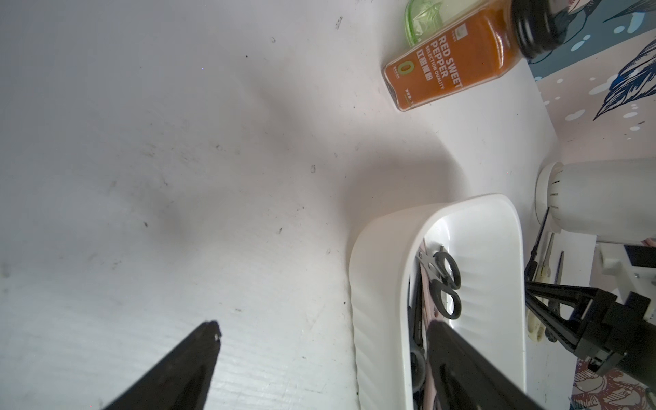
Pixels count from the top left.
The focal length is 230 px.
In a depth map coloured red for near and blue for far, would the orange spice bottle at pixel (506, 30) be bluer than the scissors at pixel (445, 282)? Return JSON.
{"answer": "no"}
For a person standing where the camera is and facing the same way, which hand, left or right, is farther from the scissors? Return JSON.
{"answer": "left"}
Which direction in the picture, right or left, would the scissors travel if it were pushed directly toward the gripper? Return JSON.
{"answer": "left"}
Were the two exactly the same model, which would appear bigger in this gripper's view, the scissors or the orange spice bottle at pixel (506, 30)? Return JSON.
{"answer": "the orange spice bottle"}
